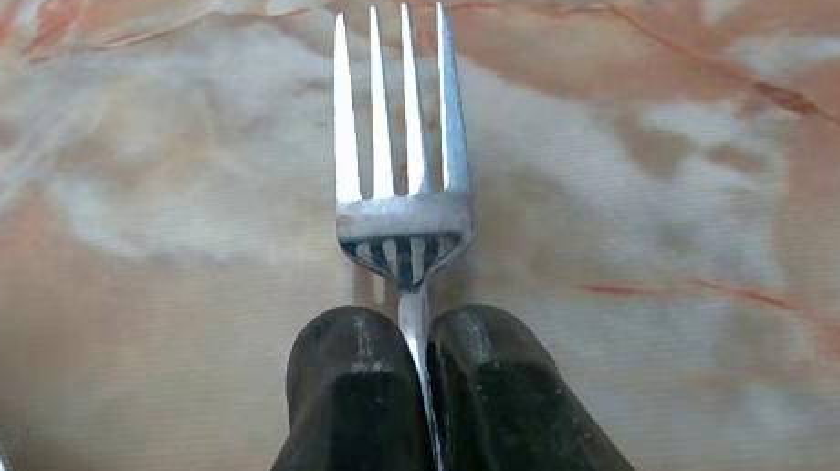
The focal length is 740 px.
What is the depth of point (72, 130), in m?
0.171
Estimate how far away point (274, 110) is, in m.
0.162
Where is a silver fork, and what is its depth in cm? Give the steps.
Location: (400, 236)
Endpoints: (337, 218), (471, 203)
Size in pixels = sqrt((471 - 337)^2 + (218 - 203)^2) = 135 px
True size: about 2.4 cm
Depth = focal length * true size / size in pixels = 740 * 2.4 / 135 = 13.2 cm
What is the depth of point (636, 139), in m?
0.143
